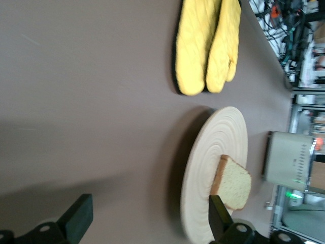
the pale wooden plate at pixel (213, 152) lateral side: Right
end effector to the bread at pixel (236, 184) axial: 299 millimeters
gripper lateral delta to the bread at pixel (236, 184): Right by 185 millimeters
fingertip plane to the pale wooden plate at pixel (213, 152): 233 millimeters
